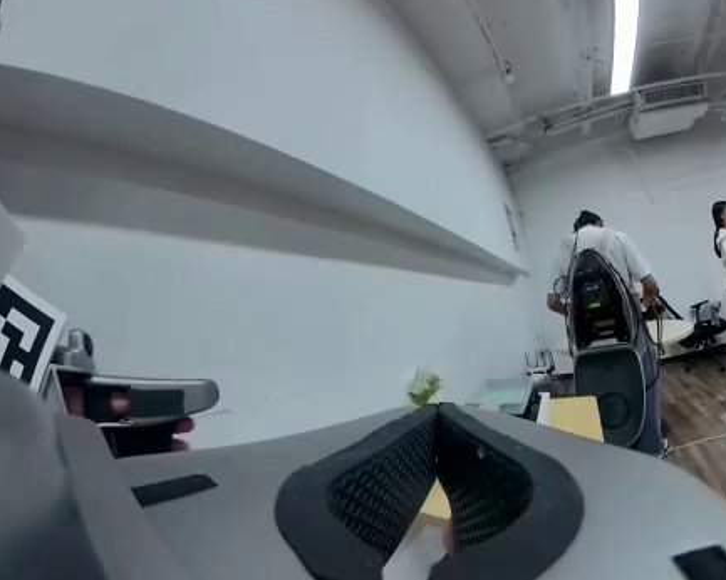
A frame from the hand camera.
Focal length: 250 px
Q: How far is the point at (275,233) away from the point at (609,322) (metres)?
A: ~1.34 m.
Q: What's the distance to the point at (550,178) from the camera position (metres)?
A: ~2.48 m.
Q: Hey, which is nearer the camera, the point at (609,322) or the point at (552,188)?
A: The point at (609,322).
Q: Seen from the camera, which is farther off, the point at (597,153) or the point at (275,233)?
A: The point at (597,153).
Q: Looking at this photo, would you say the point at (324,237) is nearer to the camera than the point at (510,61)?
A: Yep.
